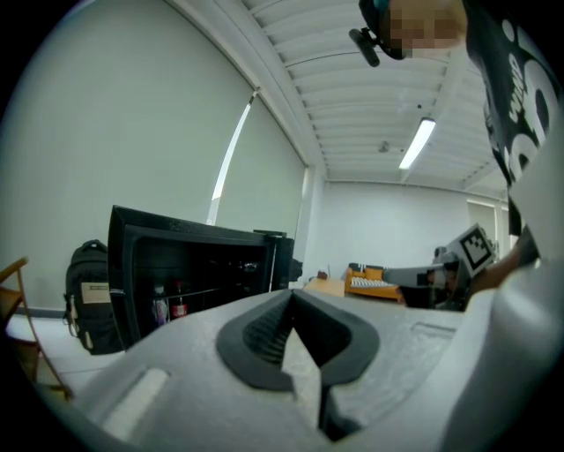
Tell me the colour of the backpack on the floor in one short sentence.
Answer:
The backpack is black.
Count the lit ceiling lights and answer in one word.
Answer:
One
Is the red-labelled bottle at <179, 304> in front of the surface at <208, 159>, as seen from the camera? Yes or no?
Answer:
Yes
Please compute the straight-line distance between the surface at <279, 207> and the red-labelled bottle at <179, 304>. Answer in cm. No need to be exact. Leave out the unit.
Answer:
164
100 centimetres: is the surface at <349, 236> farther than that from the camera? Yes or no?
Answer:
Yes
From where the camera sits, does the surface at <307, 211> lie nearer than the surface at <255, 116>? Yes or no?
Answer:
No
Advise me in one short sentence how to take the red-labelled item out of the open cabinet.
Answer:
Grip it gently around its sides and draw it straight out through the open front without knocking the things beside it.
